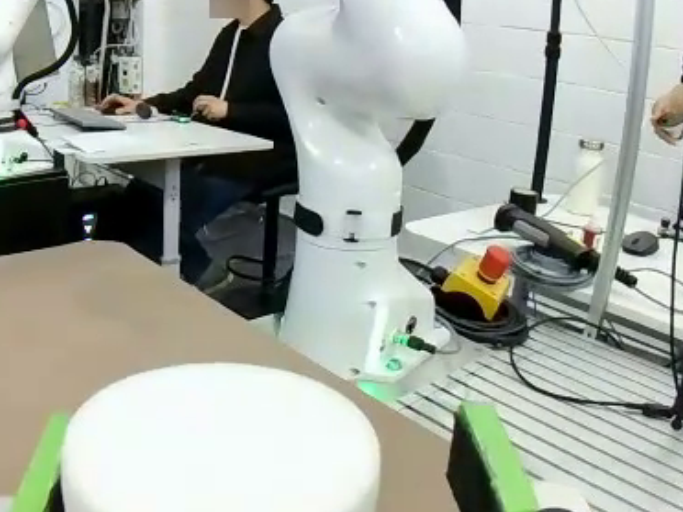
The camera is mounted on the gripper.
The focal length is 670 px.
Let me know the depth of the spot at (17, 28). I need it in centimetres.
144.4 centimetres or so.
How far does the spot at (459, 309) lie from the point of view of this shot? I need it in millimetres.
Maybe 882 millimetres.
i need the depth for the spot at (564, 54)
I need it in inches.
Looks like 97.4 inches.
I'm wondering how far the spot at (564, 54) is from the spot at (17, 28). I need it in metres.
The distance is about 1.998 metres.
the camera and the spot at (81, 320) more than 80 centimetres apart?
No.
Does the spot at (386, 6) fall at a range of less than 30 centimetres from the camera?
No.
